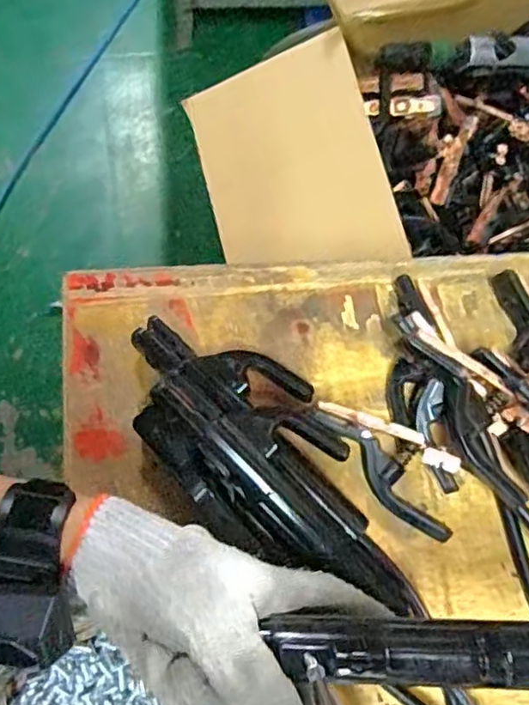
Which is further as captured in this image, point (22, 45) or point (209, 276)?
point (22, 45)

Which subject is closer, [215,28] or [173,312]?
[173,312]

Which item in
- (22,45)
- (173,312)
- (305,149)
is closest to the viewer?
(173,312)

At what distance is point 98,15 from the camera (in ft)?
5.01

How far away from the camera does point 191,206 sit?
1362 millimetres

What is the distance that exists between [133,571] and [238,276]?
237 mm

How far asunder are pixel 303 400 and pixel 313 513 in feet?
0.28

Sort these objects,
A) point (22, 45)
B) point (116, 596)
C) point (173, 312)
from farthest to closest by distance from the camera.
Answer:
point (22, 45), point (173, 312), point (116, 596)

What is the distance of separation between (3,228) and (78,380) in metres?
1.05

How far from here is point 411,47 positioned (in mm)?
681

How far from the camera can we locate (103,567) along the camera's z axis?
287 millimetres

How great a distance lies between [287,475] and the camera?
1.202 feet

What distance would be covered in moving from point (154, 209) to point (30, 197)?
280 millimetres

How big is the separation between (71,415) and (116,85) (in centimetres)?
124.2

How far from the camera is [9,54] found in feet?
5.35

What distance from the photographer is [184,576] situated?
271mm

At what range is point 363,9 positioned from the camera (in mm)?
660

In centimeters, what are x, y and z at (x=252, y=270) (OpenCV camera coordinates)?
(-1.0, -5.9, 45.0)

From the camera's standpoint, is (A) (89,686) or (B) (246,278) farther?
(B) (246,278)

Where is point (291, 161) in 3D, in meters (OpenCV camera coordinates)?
(0.027, -0.213, 0.708)

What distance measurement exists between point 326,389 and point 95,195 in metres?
1.11

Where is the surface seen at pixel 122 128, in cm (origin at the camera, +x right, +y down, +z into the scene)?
(-33.0, -51.0, 140.0)

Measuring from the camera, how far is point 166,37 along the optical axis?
4.873 feet
